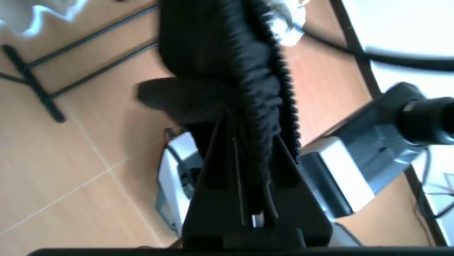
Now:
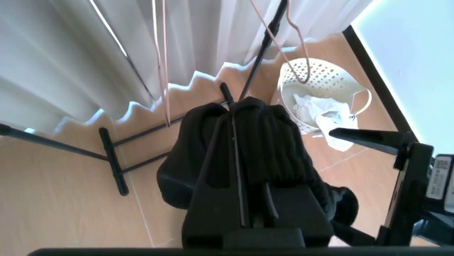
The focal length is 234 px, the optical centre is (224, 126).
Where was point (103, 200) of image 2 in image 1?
[35, 130]
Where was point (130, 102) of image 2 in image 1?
[36, 8]
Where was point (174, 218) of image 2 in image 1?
[126, 136]
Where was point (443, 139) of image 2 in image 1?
[379, 30]
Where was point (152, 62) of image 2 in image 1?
out of view
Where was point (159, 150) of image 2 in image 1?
[93, 66]
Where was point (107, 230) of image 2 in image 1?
[51, 160]
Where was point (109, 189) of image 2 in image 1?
[40, 118]
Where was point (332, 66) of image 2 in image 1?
out of view
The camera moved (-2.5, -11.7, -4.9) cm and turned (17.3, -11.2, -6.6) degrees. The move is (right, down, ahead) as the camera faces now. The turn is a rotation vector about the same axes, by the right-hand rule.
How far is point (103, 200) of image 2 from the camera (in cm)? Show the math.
Same point in image 1: (35, 130)
Lens distortion: small
Without the rotation = (35, 130) rotated by (-17.3, 11.2, 6.6) degrees = (93, 180)
Parallax in y = 180 - 200 = -20 px
Pixels from centre = 180 - 126 = 54 px
Depth = (focal length × move down - pixels from centre × move ahead) / parallax = (234 × (-11.7) - 54 × (-4.9)) / (-20) = (-2737.8 - (-264.6)) / (-20) = -2473.2 / (-20) = 123.7 cm
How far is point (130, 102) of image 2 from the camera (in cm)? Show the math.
Same point in image 1: (36, 8)
Lens distortion: small
Without the rotation = (36, 8) rotated by (-17.3, 11.2, 6.6) degrees = (123, 81)
Parallax in y = 81 - 102 = -21 px
Pixels from centre = 81 - 126 = -45 px
Depth = (focal length × move down - pixels from centre × move ahead) / parallax = (234 × (-11.7) - (-45) × (-4.9)) / (-21) = (-2737.8 - 220.5) / (-21) = -2958.3 / (-21) = 140.9 cm
